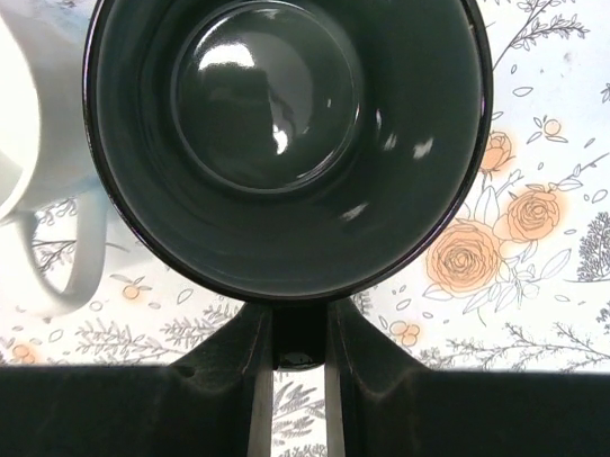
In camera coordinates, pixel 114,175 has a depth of 9.5 cm.
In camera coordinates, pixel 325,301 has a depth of 10.8 cm.
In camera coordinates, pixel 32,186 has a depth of 13.9 cm.
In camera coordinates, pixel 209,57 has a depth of 11.3 cm.
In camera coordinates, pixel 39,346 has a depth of 25.1 cm.
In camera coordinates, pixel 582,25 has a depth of 20.1 cm.
